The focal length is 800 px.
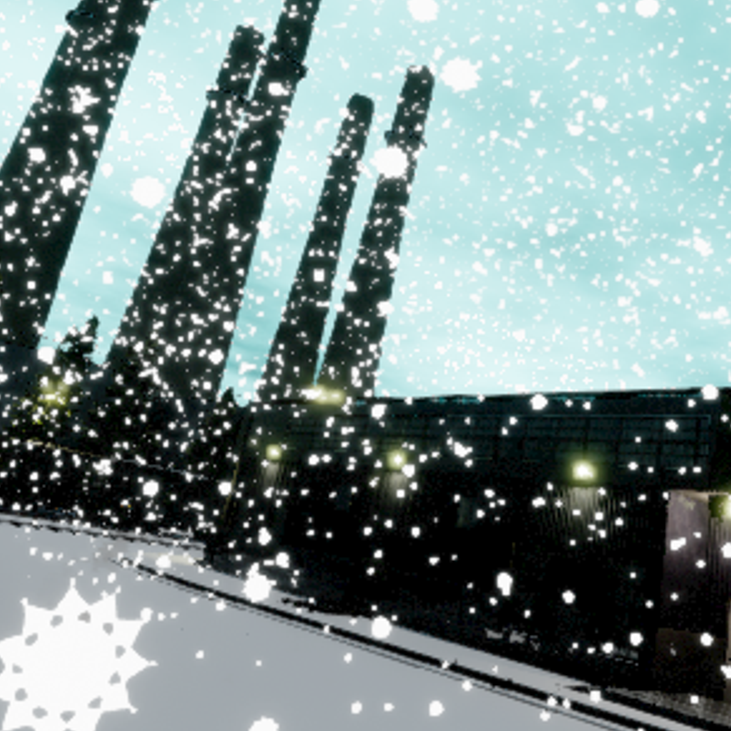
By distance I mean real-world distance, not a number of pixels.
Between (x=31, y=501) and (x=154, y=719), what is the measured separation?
192ft

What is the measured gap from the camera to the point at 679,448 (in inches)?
848

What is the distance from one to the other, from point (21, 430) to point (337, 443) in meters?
45.3

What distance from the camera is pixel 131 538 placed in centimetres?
5876

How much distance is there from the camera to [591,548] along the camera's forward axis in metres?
22.9

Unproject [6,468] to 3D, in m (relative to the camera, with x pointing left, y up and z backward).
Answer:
(26.41, -7.49, -67.65)

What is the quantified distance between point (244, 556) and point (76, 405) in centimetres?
4541

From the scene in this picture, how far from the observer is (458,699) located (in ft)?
57.6

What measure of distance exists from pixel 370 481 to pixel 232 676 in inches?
659

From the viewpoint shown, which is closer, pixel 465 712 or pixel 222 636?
pixel 465 712

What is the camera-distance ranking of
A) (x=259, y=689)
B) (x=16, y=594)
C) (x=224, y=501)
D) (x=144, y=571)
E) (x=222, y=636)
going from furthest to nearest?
(x=224, y=501) → (x=144, y=571) → (x=16, y=594) → (x=222, y=636) → (x=259, y=689)

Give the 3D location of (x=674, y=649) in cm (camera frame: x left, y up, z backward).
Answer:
(-819, -742, -2097)

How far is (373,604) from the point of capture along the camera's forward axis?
1186 inches

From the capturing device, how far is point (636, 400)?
23.0 metres

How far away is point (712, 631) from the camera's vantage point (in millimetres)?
21394

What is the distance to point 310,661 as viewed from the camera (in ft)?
63.3

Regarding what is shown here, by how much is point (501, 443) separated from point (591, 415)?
395 cm

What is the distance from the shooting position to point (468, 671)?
20594mm

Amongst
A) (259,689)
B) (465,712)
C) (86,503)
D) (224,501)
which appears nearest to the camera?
(259,689)

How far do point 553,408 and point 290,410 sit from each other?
648 inches

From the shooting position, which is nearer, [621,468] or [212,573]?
[621,468]

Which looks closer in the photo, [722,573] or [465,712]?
[465,712]

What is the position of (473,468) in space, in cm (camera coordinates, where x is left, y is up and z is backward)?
(-390, -352, -2785)
